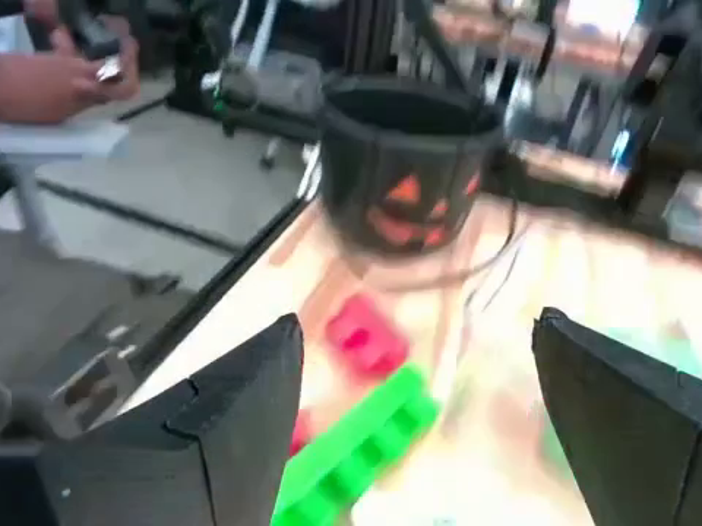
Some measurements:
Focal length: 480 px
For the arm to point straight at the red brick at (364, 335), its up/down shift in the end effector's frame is 12.1cm down.
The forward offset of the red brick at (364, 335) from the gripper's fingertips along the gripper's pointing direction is 21.4cm.
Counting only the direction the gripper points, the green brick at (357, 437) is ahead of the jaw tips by 12.9cm.
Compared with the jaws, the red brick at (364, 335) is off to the left.
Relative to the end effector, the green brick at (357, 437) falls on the left.
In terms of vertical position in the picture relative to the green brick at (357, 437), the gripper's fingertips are further up.
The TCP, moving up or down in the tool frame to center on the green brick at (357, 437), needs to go 14.2cm down.
